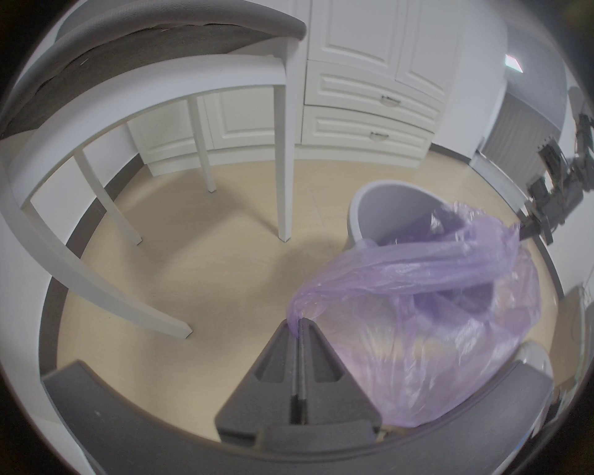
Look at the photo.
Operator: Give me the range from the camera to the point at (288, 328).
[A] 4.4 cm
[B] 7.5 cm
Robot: [B]
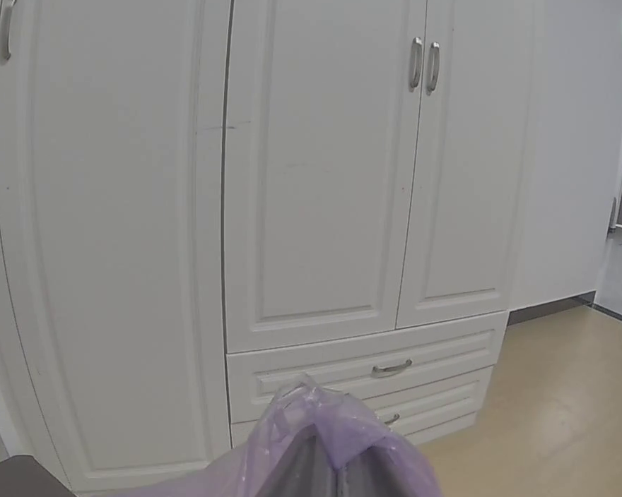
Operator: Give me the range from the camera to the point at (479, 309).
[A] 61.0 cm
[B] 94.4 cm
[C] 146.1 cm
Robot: [B]
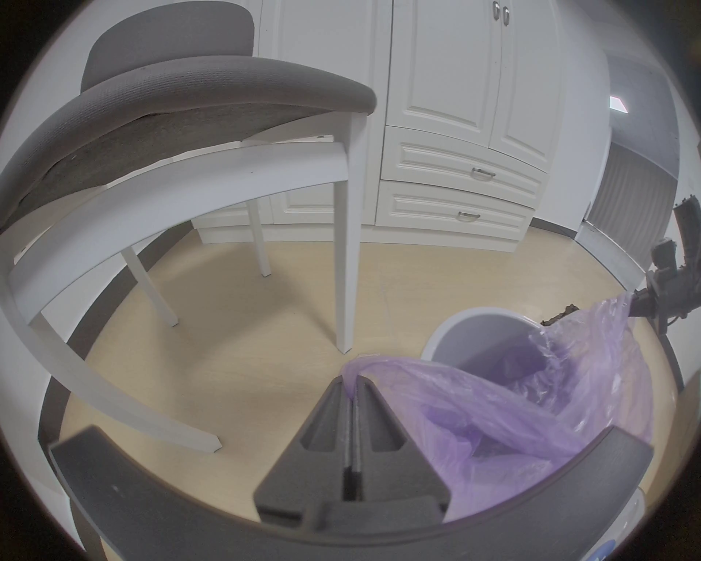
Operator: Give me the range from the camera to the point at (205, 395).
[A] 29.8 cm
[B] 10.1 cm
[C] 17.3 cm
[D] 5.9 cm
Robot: [A]
